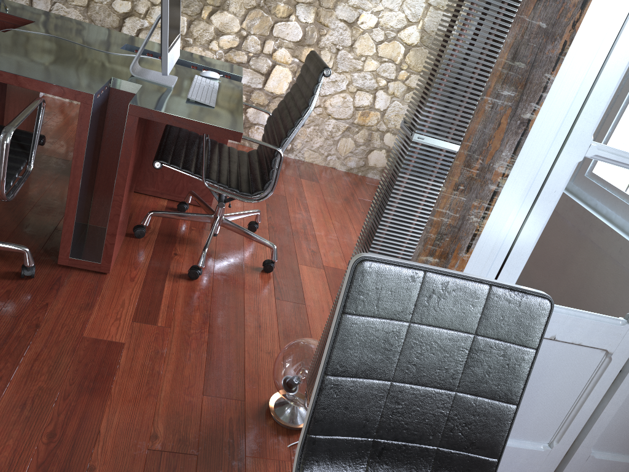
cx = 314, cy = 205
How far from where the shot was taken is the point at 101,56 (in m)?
2.44

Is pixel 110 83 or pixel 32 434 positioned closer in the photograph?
pixel 32 434

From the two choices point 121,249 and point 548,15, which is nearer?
point 548,15

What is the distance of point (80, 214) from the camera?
2.20 meters

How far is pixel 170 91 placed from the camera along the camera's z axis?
227cm

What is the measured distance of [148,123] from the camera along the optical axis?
2829 millimetres

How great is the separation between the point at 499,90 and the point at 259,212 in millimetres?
1881

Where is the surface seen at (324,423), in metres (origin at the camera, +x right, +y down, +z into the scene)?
(0.02, 0.41, 1.02)

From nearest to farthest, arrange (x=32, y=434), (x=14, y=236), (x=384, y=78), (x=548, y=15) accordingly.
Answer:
(x=548, y=15)
(x=32, y=434)
(x=14, y=236)
(x=384, y=78)

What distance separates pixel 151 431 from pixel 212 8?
3017 millimetres

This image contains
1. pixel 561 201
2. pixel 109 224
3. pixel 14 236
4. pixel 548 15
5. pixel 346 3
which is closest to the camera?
pixel 548 15

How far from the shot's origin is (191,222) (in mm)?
2874

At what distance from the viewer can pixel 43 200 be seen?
2.62m

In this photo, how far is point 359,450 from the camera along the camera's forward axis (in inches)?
41.8

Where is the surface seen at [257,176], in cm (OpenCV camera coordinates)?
(-26, -13, 248)

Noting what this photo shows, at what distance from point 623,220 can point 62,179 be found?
102 inches

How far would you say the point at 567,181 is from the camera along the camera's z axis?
52.6 inches

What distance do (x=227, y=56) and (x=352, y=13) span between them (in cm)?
96

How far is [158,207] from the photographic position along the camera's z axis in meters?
2.91

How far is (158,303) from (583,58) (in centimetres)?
172

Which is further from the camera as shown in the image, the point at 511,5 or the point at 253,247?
the point at 253,247

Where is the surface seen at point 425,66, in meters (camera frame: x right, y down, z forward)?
(0.25, -0.31, 1.23)

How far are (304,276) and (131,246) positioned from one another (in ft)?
2.75
